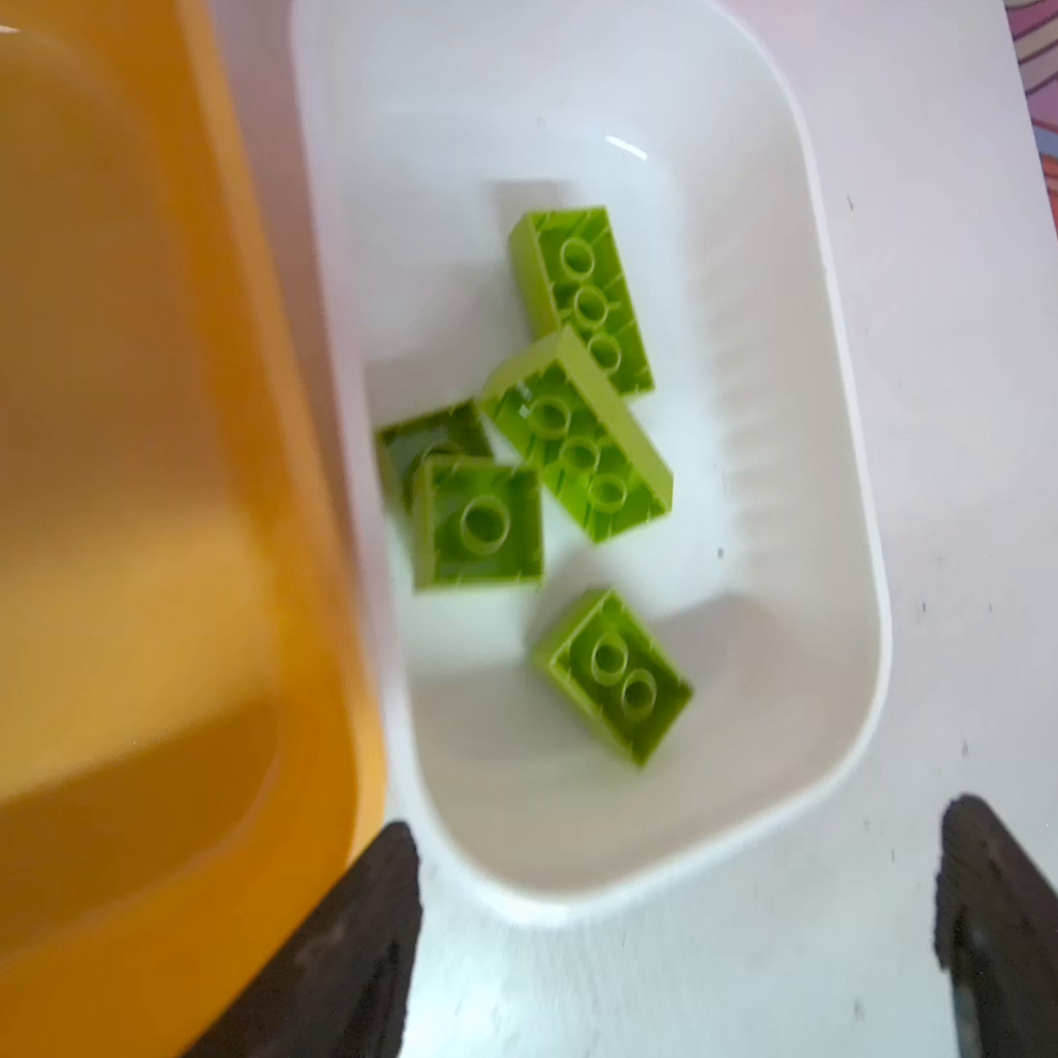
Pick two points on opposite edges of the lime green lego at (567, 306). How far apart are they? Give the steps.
Real span ~ 3.7 cm
Edges: (530, 317), (628, 290)
Apparent span = sqrt((628 - 530)**2 + (317 - 290)**2) = 102 px
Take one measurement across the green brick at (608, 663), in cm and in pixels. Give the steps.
Real span ~ 5.2 cm
Edges: (563, 615), (669, 727)
Apparent span = sqrt((669 - 563)**2 + (727 - 615)**2) = 154 px
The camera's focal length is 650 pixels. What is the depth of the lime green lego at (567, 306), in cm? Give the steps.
Depth = focal length * real span / apparent span = 650 * 3.7 / 102 = 23.6 cm
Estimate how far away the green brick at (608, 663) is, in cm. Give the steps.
Depth = focal length * real span / apparent span = 650 * 5.2 / 154 = 21.9 cm
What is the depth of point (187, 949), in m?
0.15
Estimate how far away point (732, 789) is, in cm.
20.1
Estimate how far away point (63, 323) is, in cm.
16.8
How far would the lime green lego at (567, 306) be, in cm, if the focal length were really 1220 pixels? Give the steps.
Depth = focal length * real span / apparent span = 1220 * 3.7 / 102 = 44.3 cm
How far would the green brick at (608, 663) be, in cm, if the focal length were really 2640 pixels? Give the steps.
Depth = focal length * real span / apparent span = 2640 * 5.2 / 154 = 89.1 cm
